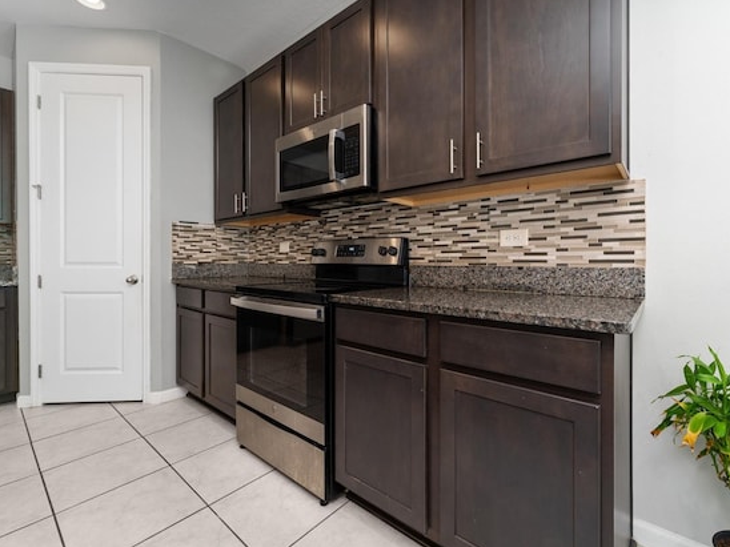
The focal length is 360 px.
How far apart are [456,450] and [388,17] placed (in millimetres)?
1830

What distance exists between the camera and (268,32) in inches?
103

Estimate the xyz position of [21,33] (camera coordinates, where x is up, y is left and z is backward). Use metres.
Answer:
(1.70, 2.42, -2.58)

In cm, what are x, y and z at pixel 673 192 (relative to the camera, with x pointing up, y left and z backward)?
(29, -110, -128)

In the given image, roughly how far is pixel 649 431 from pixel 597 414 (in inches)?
25.6

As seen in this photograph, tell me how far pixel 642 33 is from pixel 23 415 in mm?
3991

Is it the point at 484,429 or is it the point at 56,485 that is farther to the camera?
the point at 56,485

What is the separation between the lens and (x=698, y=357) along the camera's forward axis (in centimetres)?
124

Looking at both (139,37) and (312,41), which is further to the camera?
(139,37)

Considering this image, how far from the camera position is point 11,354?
273 cm

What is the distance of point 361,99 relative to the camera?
70.3 inches

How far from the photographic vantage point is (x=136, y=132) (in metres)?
2.69

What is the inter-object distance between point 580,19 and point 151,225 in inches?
110

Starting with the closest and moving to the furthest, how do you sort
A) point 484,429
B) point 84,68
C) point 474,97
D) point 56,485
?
point 484,429
point 474,97
point 56,485
point 84,68

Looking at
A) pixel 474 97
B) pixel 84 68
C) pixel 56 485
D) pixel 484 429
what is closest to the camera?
pixel 484 429

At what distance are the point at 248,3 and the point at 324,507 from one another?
2881 mm

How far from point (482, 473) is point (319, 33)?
2197 mm

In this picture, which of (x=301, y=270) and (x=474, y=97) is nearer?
(x=474, y=97)

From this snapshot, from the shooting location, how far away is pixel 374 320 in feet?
4.59

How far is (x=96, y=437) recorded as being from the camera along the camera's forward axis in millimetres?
2179

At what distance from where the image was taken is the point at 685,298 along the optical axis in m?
1.27

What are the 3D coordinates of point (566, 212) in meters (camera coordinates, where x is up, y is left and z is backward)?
(0.25, -0.83, -1.49)

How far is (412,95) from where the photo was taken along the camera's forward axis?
5.25 ft
